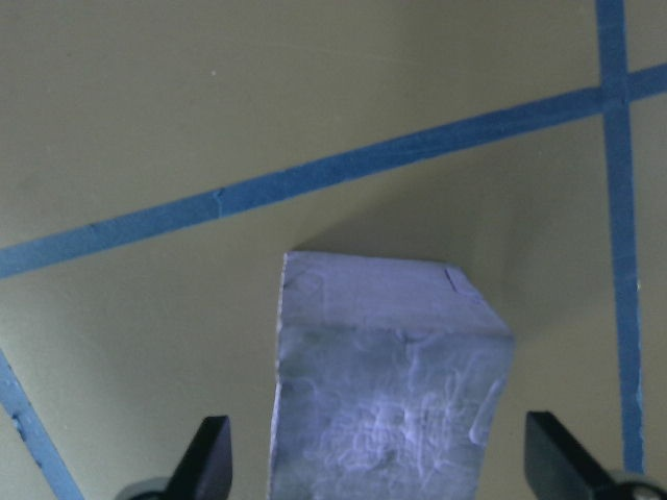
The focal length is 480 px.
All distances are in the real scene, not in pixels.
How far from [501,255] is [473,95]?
61mm

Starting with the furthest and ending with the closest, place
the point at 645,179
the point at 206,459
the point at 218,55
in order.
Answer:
the point at 645,179 → the point at 218,55 → the point at 206,459

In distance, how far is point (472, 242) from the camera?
18.3 cm

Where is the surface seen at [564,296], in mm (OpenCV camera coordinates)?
(90, 20, 193)

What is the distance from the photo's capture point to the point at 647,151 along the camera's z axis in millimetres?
178

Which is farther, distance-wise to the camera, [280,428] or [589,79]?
[589,79]

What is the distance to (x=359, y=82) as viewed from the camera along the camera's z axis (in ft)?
0.527

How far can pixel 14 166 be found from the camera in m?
0.159

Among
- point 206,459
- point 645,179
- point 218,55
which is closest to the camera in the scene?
point 206,459

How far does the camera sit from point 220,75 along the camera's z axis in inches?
6.14

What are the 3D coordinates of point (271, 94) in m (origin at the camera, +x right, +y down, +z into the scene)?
(-0.022, -0.051, 0.159)

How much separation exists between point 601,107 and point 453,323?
0.336 ft

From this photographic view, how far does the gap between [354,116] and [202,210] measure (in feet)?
0.204

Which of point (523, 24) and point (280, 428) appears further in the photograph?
point (523, 24)

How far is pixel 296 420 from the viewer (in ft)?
0.415

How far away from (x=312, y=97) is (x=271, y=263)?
6.0cm

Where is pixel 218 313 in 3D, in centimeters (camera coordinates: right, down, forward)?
(-4.6, 2.5, 18.2)

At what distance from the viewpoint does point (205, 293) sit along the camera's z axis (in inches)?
7.04

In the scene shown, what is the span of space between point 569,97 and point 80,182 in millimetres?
171

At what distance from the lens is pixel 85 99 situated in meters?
0.155

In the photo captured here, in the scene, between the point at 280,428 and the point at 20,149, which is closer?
the point at 280,428

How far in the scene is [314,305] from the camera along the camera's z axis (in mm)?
130

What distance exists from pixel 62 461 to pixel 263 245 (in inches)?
4.92
